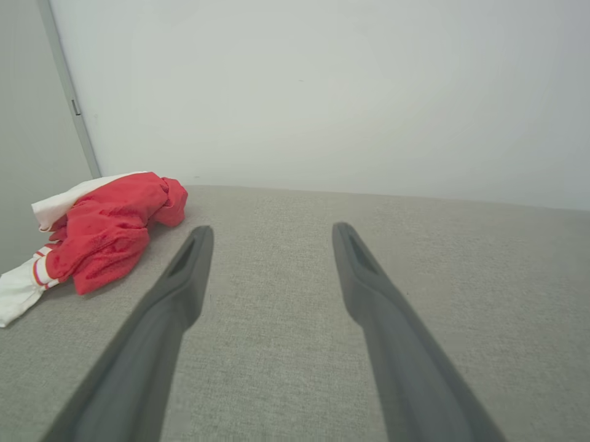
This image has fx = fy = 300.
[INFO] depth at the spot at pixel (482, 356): 9.2 inches
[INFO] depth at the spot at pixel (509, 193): 25.5 inches
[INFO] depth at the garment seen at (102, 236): 11.3 inches
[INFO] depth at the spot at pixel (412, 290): 11.5 inches
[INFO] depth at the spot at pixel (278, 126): 25.5 inches
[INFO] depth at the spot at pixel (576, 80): 20.9 inches
